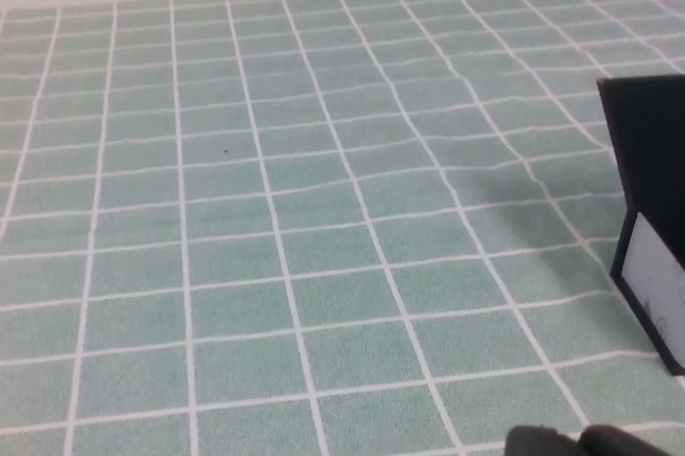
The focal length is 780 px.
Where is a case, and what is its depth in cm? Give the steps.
Location: (654, 192)
Opposite edges: (641, 77), (641, 323)
Size in pixels = 323 - 77 = 246 px
Actual size ≈ 11.3 cm
Depth = focal length · actual size / size in pixels = 780 · 11.3 / 246 = 35.8 cm
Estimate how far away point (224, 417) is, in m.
0.311
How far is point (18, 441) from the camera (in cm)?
30.9
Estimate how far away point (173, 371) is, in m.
0.334
